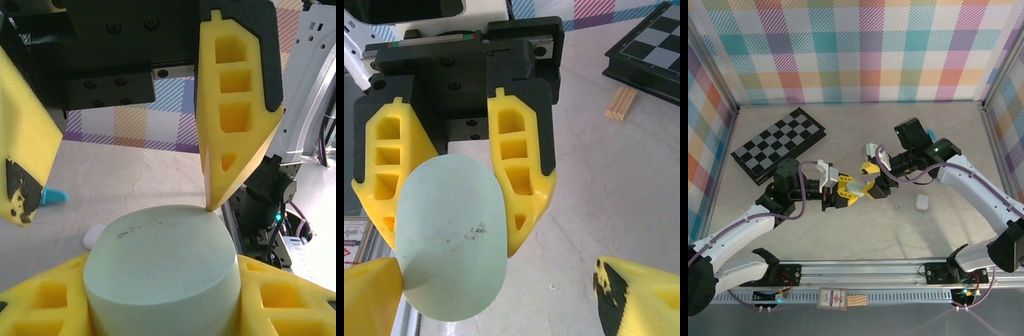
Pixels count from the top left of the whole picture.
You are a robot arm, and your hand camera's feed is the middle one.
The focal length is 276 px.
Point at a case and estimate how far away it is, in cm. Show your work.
Location: (450, 238)
Edge pixels: (451, 155), (451, 321)
Size in the image = 321 - 155 = 166 px
True size ~ 5.8 cm
Depth = focal length * true size / size in the image = 276 * 5.8 / 166 = 9.6 cm
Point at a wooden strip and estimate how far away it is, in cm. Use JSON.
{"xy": [619, 103], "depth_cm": 43.5}
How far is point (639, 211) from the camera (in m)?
0.352
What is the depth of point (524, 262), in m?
0.348
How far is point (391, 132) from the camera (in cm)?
11.5
